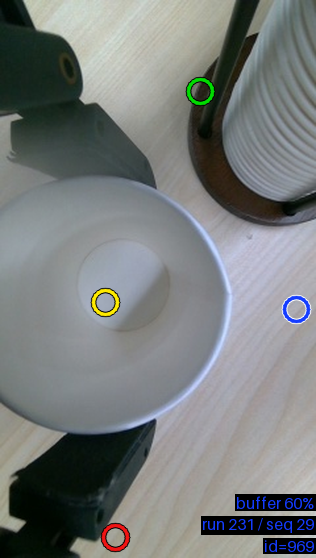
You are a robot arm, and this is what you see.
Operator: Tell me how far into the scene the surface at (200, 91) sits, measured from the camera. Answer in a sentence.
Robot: The camera is 15.6 centimeters from the surface at (200, 91).
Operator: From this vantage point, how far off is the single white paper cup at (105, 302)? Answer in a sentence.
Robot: The depth is 16.5 centimeters.
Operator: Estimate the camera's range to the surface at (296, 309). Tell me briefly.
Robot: Estimated at 17.3 centimeters.
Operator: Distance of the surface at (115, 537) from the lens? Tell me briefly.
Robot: Approximately 17.6 centimeters.
